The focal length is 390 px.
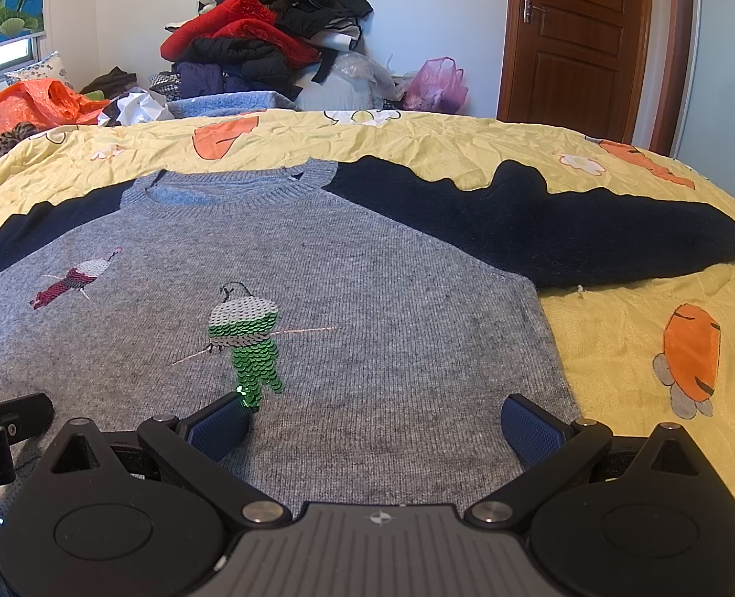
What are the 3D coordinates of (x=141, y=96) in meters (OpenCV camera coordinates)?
(-0.464, -0.412, 0.619)

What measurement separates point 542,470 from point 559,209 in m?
0.226

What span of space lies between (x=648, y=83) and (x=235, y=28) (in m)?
2.231

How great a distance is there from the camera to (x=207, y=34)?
1235 millimetres

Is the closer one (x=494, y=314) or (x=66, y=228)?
(x=494, y=314)

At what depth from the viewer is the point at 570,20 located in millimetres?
1534

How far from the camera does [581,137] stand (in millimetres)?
504

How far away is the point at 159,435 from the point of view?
0.075 metres

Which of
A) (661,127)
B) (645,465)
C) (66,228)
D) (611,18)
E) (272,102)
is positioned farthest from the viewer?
(611,18)

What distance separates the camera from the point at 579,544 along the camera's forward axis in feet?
0.138

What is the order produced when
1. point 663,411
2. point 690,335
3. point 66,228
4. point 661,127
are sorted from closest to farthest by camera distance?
point 663,411, point 690,335, point 66,228, point 661,127

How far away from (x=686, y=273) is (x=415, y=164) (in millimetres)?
262

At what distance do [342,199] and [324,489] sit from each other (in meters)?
0.222

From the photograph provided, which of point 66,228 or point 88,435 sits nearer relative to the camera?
point 88,435

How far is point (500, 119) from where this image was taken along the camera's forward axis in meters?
1.985

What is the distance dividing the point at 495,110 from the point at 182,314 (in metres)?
2.245

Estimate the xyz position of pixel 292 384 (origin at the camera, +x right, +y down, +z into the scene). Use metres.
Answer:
(-0.030, 0.034, 0.151)

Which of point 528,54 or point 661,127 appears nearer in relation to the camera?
point 661,127

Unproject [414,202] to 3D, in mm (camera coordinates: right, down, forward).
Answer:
(34, -70, 278)

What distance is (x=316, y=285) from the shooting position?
0.202 m

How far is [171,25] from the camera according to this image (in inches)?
56.59

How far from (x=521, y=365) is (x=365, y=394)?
6.7 cm

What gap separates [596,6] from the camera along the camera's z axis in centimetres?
143.7
